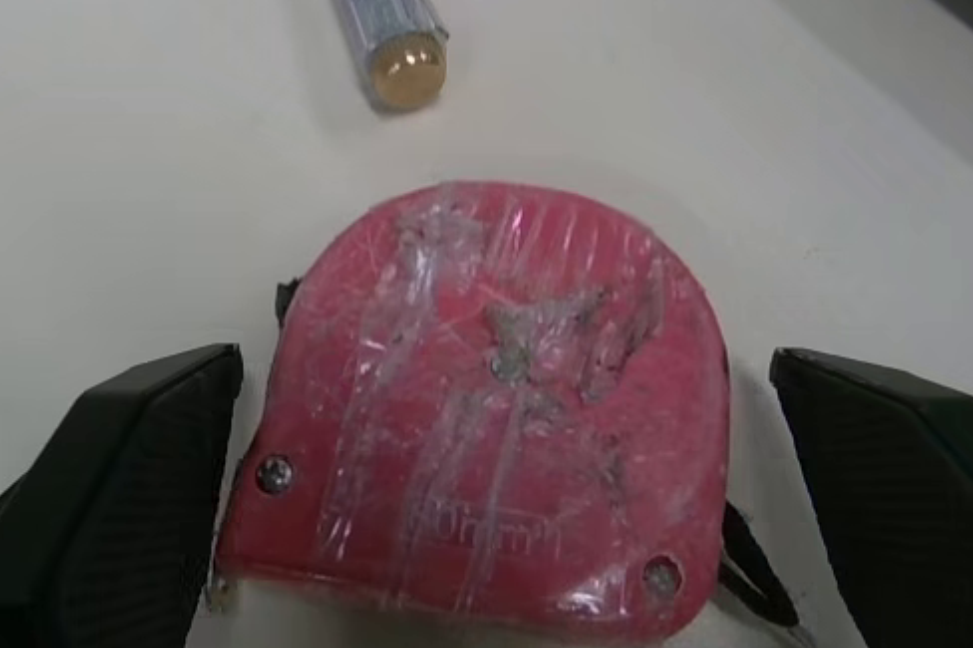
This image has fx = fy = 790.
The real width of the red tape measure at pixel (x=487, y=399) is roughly 50 millimeters.
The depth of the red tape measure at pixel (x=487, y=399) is 85 millimeters.
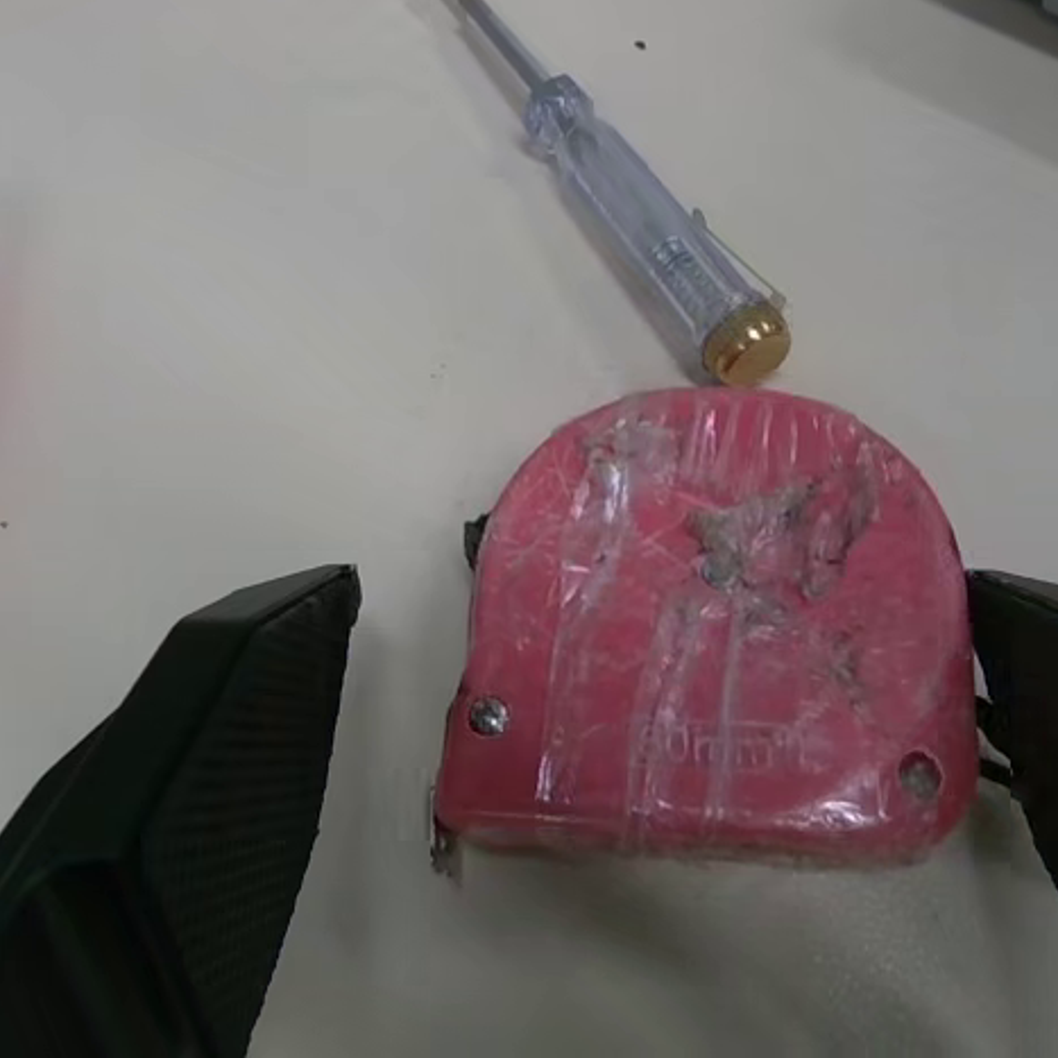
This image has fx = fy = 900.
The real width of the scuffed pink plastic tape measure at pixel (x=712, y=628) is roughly 51 millimeters.
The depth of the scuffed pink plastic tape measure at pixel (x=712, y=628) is 93 millimeters.
